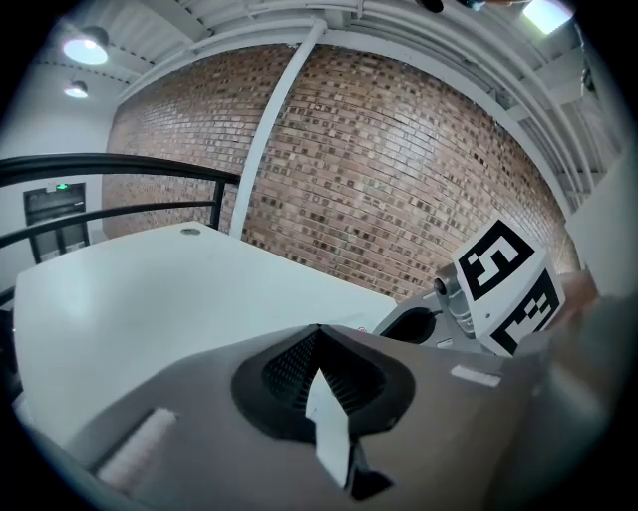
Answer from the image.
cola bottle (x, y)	no cola bottle in view
